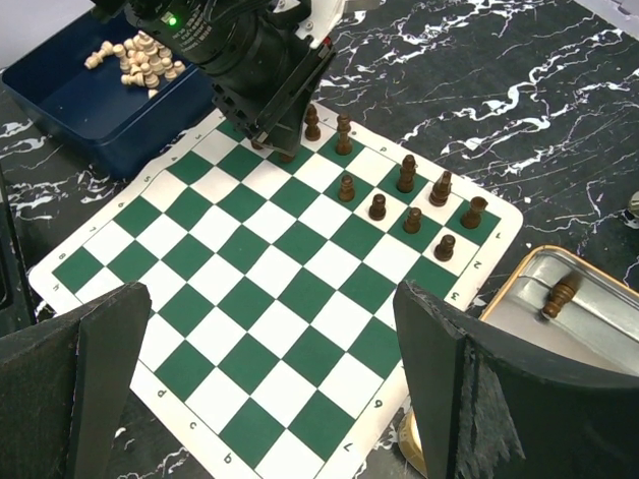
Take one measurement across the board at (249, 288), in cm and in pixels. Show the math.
Actual size ≈ 33.6 cm
Edge pixels: (161, 419), (360, 125)
Size in the image = √((360 - 161)² + (419 - 125)²) = 355 px
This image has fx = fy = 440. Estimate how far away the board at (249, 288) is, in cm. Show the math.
Distance = focal length · actual size / size in the image = 440 · 33.6 / 355 = 41.6 cm
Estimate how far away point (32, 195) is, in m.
0.464
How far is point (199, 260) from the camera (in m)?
0.404
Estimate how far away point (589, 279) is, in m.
0.320
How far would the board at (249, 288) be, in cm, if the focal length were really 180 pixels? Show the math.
Distance = focal length · actual size / size in the image = 180 · 33.6 / 355 = 17.0 cm
